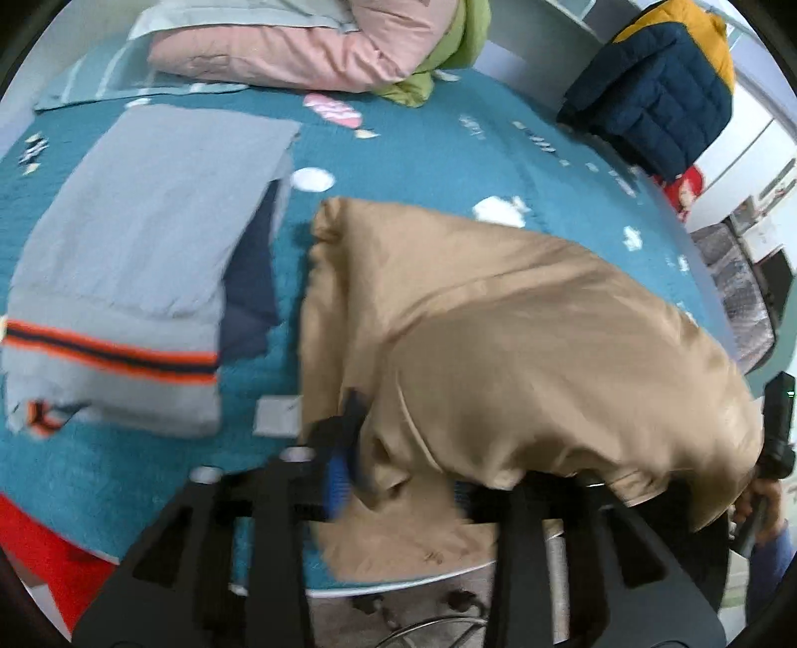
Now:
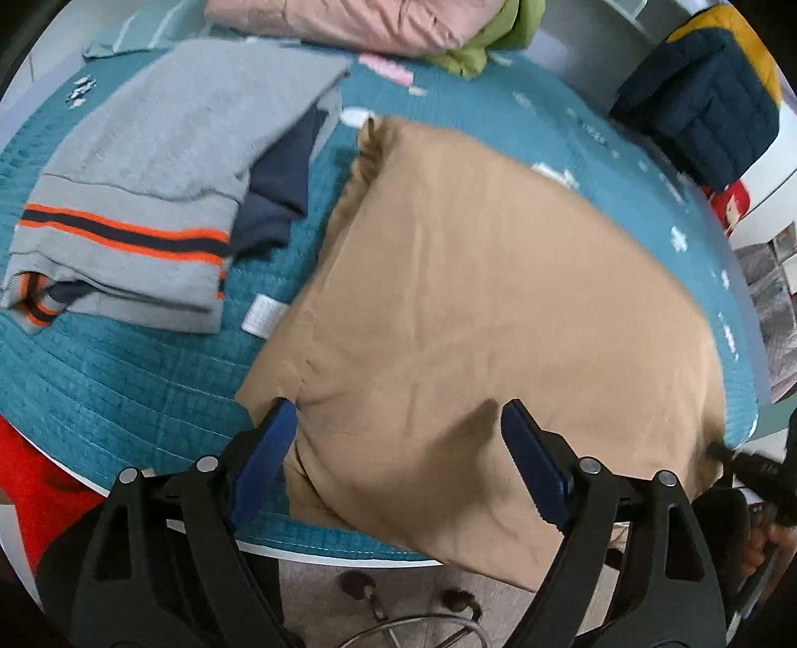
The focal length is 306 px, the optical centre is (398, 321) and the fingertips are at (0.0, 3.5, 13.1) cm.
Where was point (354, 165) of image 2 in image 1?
[316, 250]
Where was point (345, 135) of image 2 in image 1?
[300, 205]
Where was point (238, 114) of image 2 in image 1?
[197, 215]
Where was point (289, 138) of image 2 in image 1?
[249, 234]
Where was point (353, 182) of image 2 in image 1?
[319, 270]
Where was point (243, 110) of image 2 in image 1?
[202, 211]
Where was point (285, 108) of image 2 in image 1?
[241, 205]
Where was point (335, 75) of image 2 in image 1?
[285, 148]
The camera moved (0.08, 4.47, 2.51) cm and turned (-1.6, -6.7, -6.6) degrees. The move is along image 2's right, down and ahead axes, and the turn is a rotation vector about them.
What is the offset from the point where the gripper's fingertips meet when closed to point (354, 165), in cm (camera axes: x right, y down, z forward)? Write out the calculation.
Match in image 1: (316, 250)
Lens distortion: too large to triangulate
Depth by eye ≈ 18.6 cm
Right of the camera ≈ -3.0 cm
Down from the camera ≈ -10.6 cm
Offset = (right, down, depth) − fingertips = (-3.0, -10.6, 18.6) − (0.0, 3.5, 13.1) = (-3.0, -14.1, 5.5) cm
Is that point where the fingertips would close? no
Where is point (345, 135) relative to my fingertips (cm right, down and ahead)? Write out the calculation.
Match in image 1: (300, 205)
Lens distortion: too large to triangulate
Depth by eye ≈ 23.8 cm
Right of the camera ≈ -4.9 cm
Down from the camera ≈ -16.9 cm
Offset = (right, down, depth) − fingertips = (-4.9, -16.9, 23.8) − (0.0, 3.5, 13.1) = (-4.9, -20.4, 10.7) cm
Is that point where the fingertips would close? no
